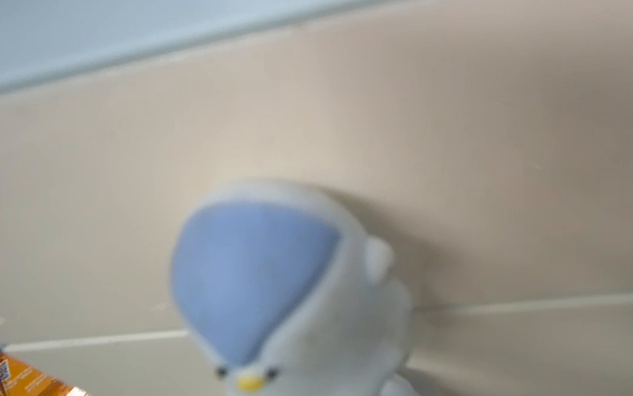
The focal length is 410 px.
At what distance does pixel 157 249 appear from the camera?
7.1 centimetres

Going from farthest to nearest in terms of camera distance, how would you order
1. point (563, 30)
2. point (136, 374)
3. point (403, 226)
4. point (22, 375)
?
1. point (22, 375)
2. point (136, 374)
3. point (403, 226)
4. point (563, 30)

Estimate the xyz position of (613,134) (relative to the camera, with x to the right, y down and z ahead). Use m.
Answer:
(0.035, -0.007, 0.043)

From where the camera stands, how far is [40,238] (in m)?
0.073

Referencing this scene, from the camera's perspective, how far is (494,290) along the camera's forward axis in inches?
2.68

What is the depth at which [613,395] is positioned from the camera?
93mm

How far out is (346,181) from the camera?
55 mm

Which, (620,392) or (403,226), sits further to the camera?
(620,392)

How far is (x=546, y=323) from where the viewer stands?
0.073m

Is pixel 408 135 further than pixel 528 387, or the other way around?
pixel 528 387

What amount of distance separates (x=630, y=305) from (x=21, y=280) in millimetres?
111

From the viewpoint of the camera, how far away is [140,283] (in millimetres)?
80

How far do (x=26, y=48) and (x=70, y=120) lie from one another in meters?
0.011

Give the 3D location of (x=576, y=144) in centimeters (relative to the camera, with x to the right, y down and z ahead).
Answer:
(3.1, -0.6, 4.5)

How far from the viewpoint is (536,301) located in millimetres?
69

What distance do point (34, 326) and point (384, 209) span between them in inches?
3.34

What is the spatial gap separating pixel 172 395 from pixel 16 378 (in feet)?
0.507

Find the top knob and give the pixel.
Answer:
(286, 291)
